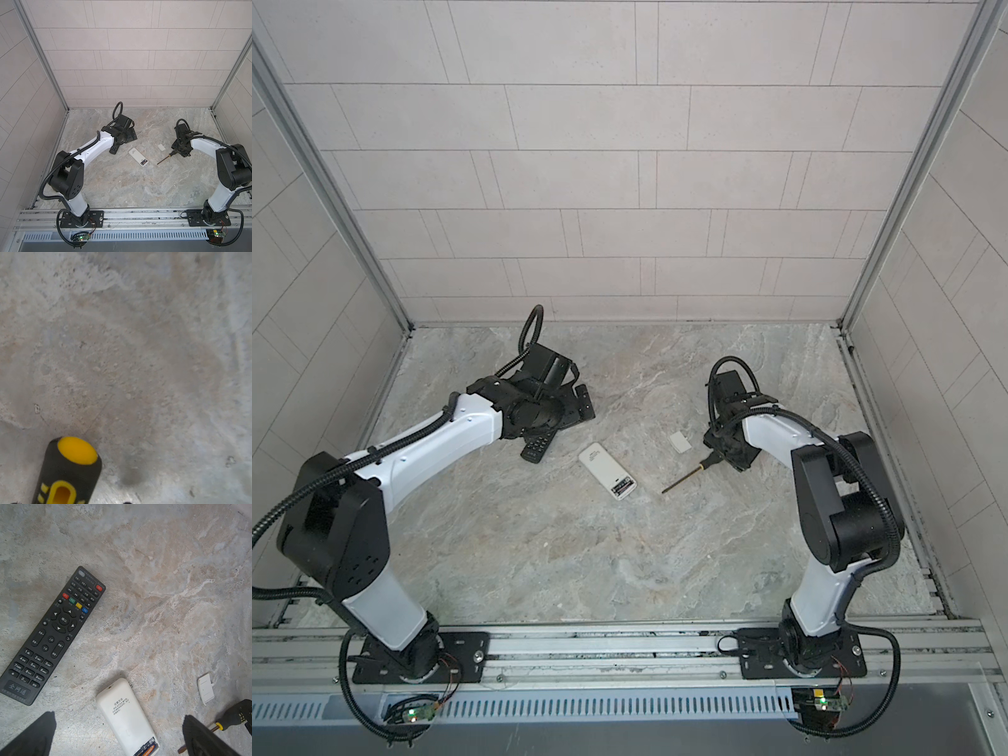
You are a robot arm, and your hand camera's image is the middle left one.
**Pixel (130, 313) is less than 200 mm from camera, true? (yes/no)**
Yes

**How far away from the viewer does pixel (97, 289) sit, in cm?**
9.5 cm

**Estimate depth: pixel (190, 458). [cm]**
10.9 cm

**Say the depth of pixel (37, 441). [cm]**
9.9 cm

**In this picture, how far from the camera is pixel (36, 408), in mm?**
97 mm

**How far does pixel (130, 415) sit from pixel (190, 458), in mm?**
35 mm

